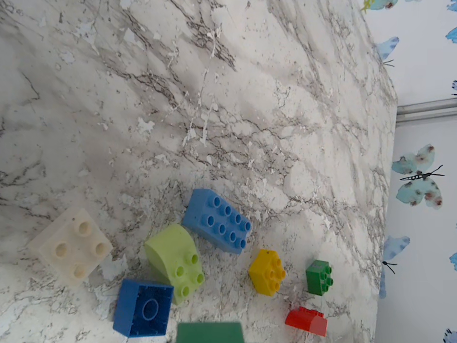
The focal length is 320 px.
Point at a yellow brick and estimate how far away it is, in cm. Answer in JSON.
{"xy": [265, 272], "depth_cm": 33.2}
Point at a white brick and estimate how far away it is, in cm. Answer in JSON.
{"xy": [73, 249], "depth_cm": 19.6}
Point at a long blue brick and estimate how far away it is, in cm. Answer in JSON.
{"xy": [218, 220], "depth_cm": 27.9}
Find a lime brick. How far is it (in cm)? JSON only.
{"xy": [176, 265], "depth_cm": 24.1}
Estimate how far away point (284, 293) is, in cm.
39.6
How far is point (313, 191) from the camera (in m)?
0.462
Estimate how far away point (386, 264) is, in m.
0.741
